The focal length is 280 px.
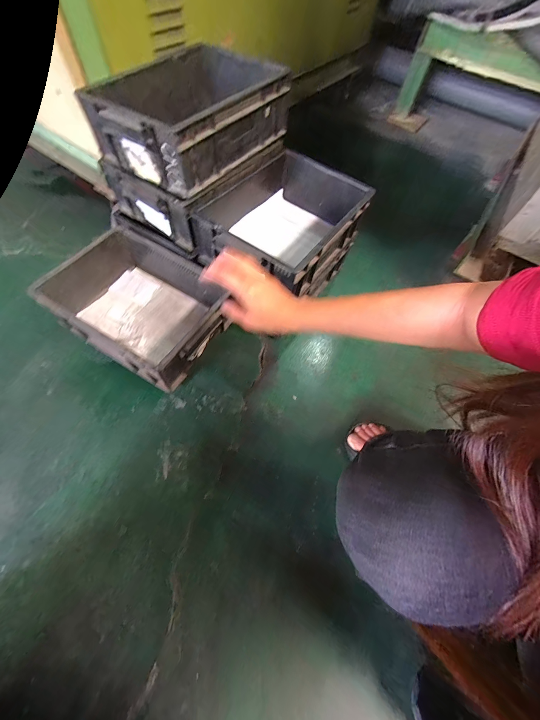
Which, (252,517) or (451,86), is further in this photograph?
(451,86)

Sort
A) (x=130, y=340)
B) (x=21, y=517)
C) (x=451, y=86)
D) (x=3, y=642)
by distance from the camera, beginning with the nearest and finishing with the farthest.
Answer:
(x=3, y=642)
(x=21, y=517)
(x=130, y=340)
(x=451, y=86)

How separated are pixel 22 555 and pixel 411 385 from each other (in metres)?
0.772

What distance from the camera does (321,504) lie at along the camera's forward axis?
0.515 m

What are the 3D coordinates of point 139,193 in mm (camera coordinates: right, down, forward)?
(-267, -340, 578)

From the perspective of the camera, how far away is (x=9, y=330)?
0.643m

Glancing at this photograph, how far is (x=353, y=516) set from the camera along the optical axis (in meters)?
0.220

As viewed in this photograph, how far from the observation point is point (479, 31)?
0.910 meters

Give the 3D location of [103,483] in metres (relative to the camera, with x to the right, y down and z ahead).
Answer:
(-0.303, 0.224, 0.515)

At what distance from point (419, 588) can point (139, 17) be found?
0.939 metres

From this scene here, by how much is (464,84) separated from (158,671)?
216.6 centimetres

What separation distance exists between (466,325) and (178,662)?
0.596 metres

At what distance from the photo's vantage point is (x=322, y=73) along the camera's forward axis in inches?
41.55

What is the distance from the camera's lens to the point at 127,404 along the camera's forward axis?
587 millimetres

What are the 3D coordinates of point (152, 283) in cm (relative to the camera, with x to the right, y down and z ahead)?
(-30.3, -19.8, 72.8)

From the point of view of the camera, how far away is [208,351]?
2.057 feet

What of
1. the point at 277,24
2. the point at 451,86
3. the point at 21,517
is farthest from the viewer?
the point at 451,86

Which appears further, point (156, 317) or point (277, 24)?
point (277, 24)

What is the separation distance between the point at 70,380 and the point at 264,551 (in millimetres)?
519

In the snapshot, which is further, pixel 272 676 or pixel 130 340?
pixel 130 340

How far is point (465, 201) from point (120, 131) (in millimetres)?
1345

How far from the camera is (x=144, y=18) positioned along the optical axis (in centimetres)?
54.3

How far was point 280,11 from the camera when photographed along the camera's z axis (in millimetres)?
1029
